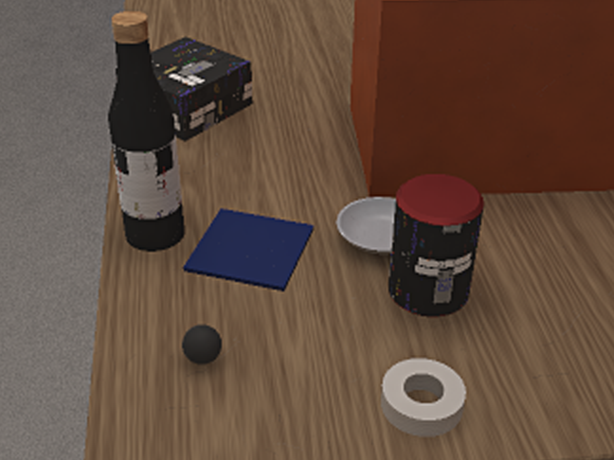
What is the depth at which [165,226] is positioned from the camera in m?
0.84

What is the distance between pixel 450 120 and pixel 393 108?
0.06 meters

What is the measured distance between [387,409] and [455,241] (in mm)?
152

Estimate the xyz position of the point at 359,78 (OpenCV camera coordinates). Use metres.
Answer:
(0.059, -0.172, 0.985)

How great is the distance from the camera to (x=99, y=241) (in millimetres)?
2228

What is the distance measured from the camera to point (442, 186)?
2.460 ft

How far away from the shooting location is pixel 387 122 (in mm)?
873

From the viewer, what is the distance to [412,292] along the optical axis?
76.4cm

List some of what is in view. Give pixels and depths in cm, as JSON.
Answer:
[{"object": "can", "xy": [434, 245], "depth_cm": 72.5}, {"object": "bowl", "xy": [368, 224], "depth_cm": 88.3}, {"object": "ball", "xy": [201, 345], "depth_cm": 70.7}, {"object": "bottle", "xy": [144, 142], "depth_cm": 77.6}]

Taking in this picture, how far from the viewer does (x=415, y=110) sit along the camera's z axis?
0.87 metres

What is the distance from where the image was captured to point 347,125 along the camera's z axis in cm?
104.9

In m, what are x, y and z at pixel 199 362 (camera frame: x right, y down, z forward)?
(-0.089, 0.110, 0.714)

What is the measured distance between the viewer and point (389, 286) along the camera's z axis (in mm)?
795
